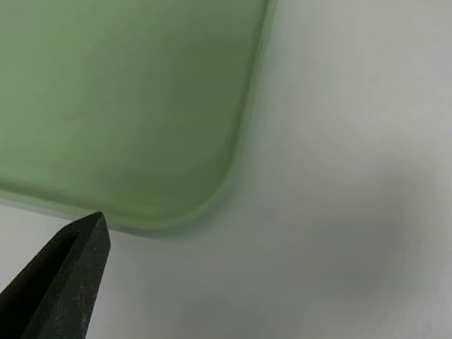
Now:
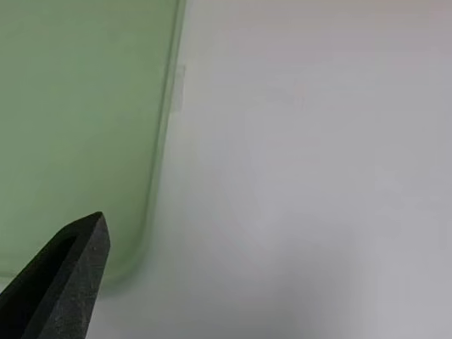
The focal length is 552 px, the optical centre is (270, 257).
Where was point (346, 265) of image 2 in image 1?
out of view
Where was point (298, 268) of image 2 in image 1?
[436, 230]
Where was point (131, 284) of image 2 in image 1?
[210, 221]
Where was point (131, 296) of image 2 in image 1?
[208, 237]
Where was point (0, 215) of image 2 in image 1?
[47, 105]
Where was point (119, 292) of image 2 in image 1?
[193, 230]
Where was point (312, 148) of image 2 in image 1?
out of view
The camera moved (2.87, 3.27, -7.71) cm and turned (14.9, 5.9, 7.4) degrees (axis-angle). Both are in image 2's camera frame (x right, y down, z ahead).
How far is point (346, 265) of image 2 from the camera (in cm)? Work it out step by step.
In image 1: out of view, so can't triangulate
Estimated depth ≈ 29.0 cm
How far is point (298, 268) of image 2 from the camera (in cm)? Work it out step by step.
In image 1: (436, 230)
Lens distortion: small
With the camera's turn undone = (436, 230) rotated by (-14.9, -5.9, -7.4) degrees = (382, 356)
Shift in y = 356 - 268 = 88 px
Pixels from centre = 356 - 257 = 99 px
Depth = (focal length × move down - pixels from centre × move ahead) / shift = (552 × 3.27 - 99 × (-7.71)) / 88 = (1805.04 - (-763.29)) / 88 = 2568.33 / 88 = 29.2 cm
